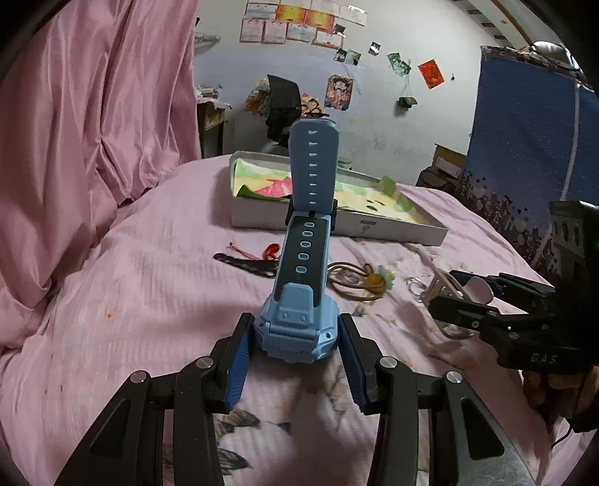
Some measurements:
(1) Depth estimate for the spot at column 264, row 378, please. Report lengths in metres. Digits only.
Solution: 0.101
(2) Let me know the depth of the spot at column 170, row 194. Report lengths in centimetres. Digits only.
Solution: 28.2
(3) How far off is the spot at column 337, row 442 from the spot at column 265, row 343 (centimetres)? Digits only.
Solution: 5.8
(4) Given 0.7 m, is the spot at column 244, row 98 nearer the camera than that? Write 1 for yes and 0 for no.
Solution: 0
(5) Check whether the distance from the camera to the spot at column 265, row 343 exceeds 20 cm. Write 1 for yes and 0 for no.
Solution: 0
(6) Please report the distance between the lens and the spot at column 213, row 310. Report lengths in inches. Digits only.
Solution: 5.3
